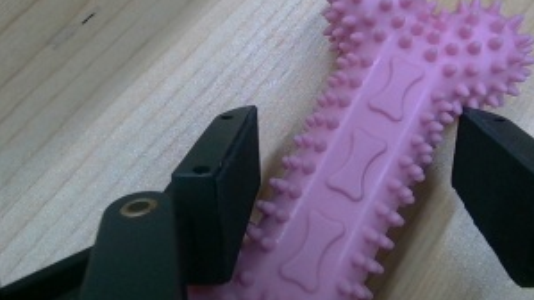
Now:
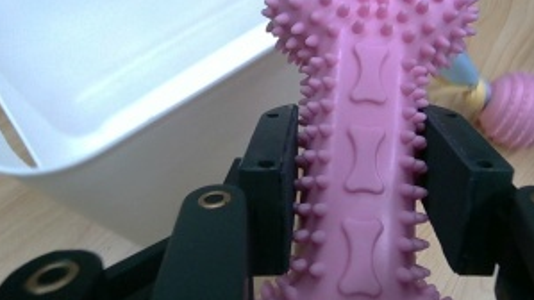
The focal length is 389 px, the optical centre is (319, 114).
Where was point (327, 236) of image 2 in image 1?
moved
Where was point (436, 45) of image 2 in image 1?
moved
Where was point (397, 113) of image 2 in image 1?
moved
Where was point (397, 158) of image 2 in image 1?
moved
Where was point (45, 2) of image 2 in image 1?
out of view
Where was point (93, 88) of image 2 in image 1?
out of view
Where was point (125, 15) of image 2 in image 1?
out of view
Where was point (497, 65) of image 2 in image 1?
out of view
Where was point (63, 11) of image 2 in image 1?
out of view
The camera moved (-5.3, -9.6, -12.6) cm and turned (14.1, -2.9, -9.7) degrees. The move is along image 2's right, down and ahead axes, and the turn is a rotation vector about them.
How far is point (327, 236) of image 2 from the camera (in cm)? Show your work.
Match in image 1: it moved, so can't triangulate
Estimated depth ≈ 7.3 cm
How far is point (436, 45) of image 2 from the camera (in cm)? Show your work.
Match in image 1: it moved, so can't triangulate
Estimated depth ≈ 8.8 cm
